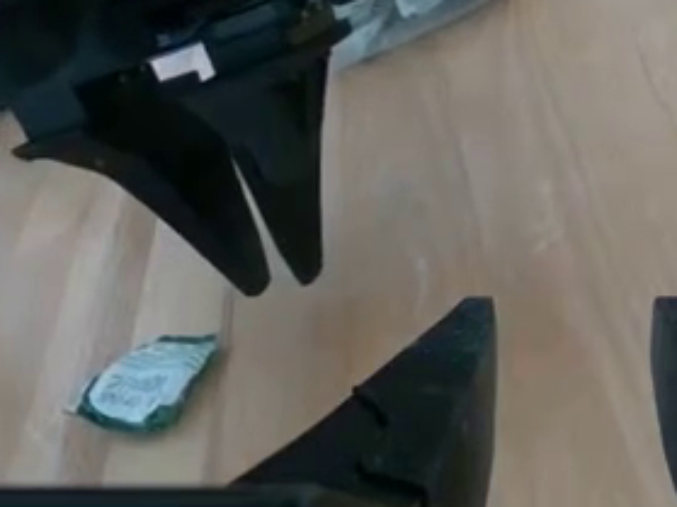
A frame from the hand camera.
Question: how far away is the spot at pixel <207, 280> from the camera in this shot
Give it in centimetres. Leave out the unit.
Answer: 31.0

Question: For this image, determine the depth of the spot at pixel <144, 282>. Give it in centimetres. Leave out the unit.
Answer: 33.4

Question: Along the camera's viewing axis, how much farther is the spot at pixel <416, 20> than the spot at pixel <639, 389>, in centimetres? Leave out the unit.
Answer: 14.5

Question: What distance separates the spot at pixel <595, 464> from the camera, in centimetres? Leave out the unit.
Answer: 17.5

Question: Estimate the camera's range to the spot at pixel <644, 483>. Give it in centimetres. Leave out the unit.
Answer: 16.5

